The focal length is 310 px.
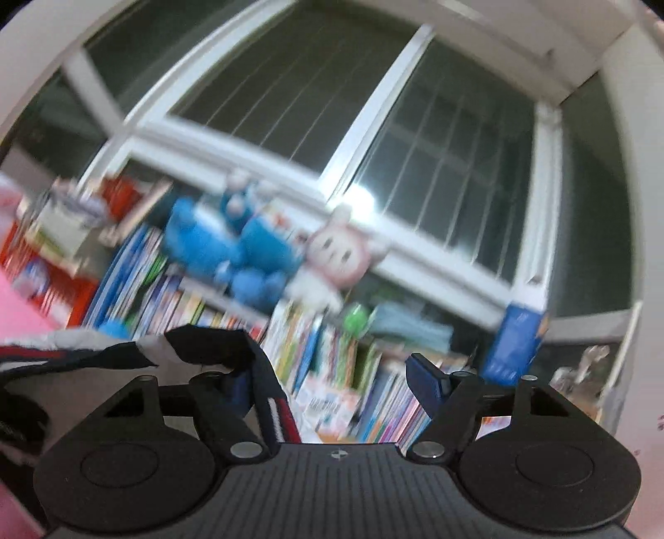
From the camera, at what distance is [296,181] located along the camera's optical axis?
78.9 cm

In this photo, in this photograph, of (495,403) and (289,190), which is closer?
(495,403)

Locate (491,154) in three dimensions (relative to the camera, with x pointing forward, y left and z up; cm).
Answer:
(109.4, -63.5, 55.1)

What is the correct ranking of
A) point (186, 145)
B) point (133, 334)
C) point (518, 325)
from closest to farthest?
point (133, 334) → point (518, 325) → point (186, 145)

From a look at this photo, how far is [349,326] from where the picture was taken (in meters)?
0.686

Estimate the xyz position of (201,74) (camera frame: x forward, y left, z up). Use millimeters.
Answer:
(817, 480, 741)

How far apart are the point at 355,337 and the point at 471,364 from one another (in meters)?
0.316

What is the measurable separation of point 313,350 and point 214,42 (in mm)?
1156

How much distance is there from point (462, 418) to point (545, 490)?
1.20 inches

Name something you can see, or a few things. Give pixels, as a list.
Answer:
- window (414,124)

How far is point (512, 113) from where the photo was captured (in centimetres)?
115.6

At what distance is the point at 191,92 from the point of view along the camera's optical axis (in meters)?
0.833

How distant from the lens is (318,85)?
1000 mm

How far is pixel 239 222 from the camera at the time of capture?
0.620m

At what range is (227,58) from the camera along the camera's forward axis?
88.4 centimetres

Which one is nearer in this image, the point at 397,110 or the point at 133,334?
the point at 133,334

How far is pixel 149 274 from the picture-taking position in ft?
1.760

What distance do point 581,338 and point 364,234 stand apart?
2.070 ft
